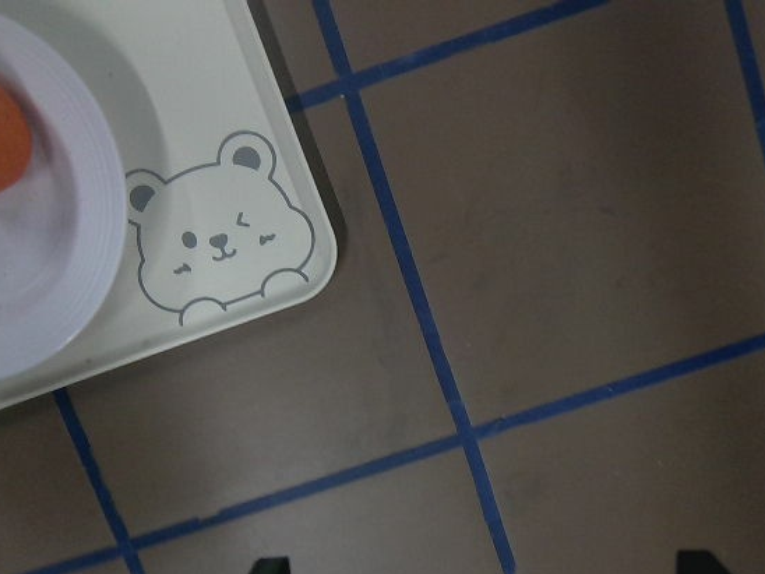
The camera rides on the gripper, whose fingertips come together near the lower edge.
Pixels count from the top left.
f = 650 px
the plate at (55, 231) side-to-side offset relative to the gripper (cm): 25 to the left
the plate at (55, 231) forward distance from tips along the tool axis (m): 0.26
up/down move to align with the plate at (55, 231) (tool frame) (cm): 10 up
